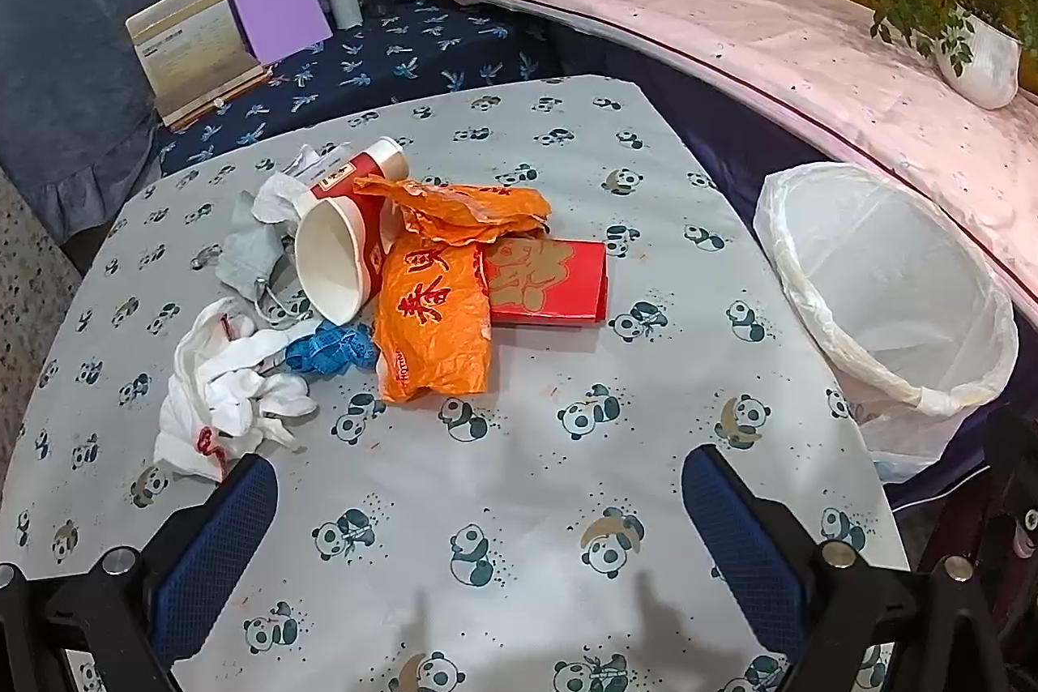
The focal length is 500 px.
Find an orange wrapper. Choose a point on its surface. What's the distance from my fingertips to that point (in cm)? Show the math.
Where the fingertips would meet: pixel (475, 437), depth ~ 13.1 cm
Orange wrapper: pixel (440, 213), depth ~ 28.2 cm
Forward = object depth - fingertip depth = 28.2 - 13.1 = 15.1 cm
Right of the fingertips ~ -2.0 cm
Down from the fingertips ~ -8.8 cm
Total distance = sqrt(forward**2 + right**2 + down**2) = sqrt(15.1**2 + (-2.0)**2 + (-8.8)**2) = 17.6 cm
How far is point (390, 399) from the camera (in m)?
0.288
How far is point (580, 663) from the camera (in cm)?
18.5
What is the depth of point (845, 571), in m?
0.056
